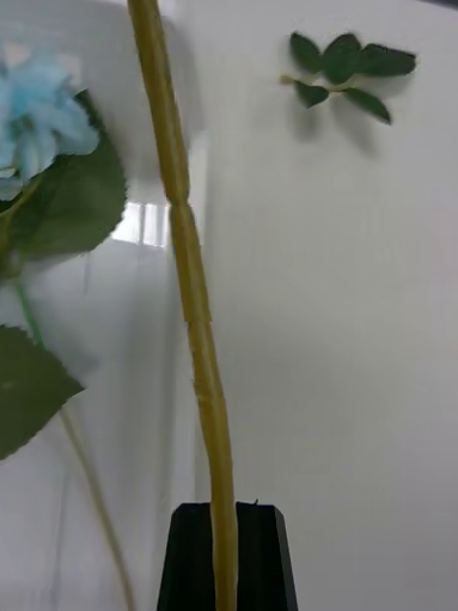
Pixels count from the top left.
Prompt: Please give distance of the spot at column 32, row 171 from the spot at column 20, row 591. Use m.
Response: ~0.229 metres

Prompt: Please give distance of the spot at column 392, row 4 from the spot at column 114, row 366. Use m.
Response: ~0.414 metres

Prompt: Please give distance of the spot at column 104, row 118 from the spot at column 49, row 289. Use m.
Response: ~0.112 metres

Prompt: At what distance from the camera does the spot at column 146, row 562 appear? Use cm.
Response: ~27.4 centimetres

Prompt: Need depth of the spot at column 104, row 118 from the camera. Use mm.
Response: ~288 millimetres

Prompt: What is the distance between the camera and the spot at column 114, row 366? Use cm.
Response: ~29.0 centimetres

